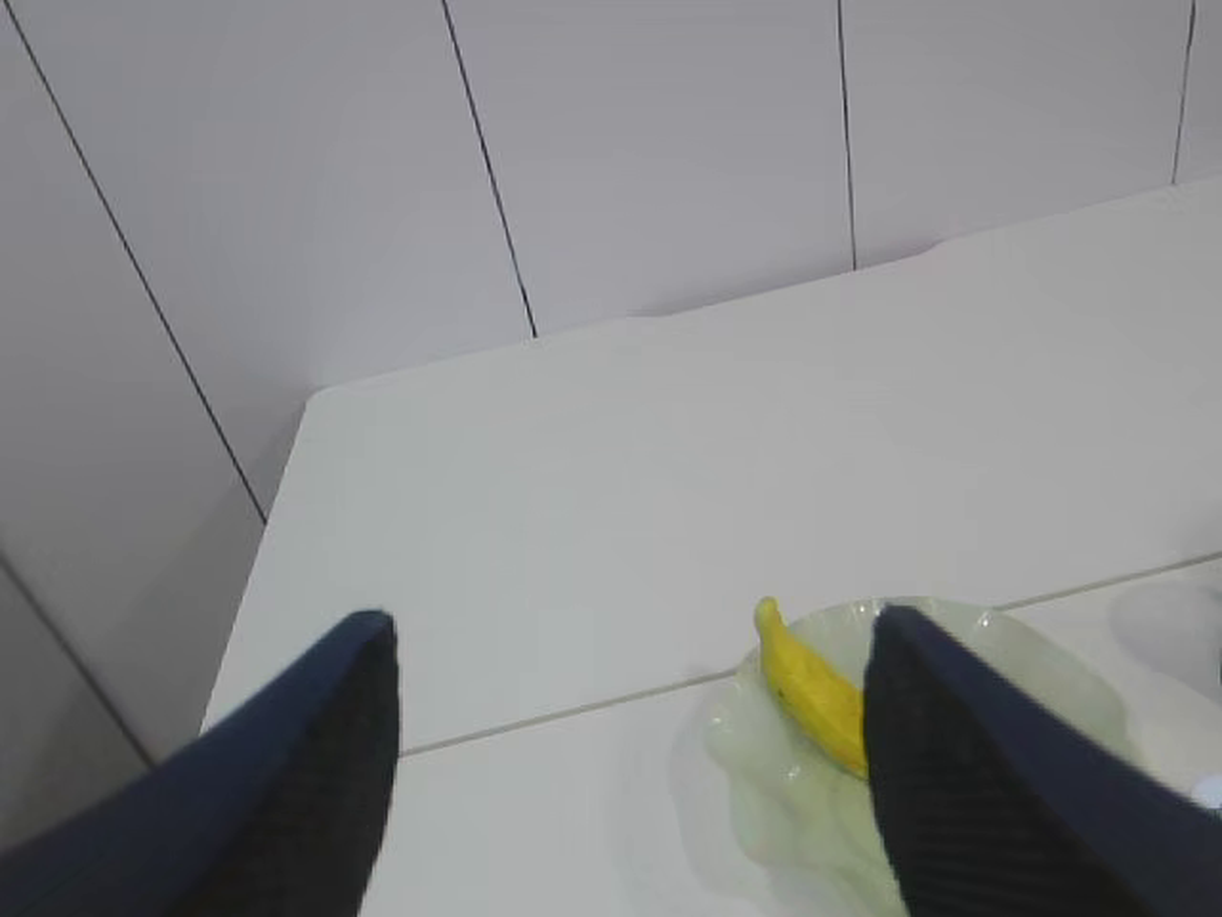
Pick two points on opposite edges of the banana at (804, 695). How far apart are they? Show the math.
Real size ~ 3.7 cm
Endpoints: (786, 713), (832, 669)
Size in pixels = sqrt((832 - 786)**2 + (713 - 669)**2) = 64 px
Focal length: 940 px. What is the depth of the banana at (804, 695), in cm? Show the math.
Depth = focal length * real size / size in pixels = 940 * 3.7 / 64 = 54.3 cm
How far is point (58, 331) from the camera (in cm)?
108.5
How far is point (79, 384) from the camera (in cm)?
112.2
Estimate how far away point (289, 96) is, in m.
0.979
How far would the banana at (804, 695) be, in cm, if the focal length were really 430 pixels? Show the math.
Depth = focal length * real size / size in pixels = 430 * 3.7 / 64 = 24.9 cm
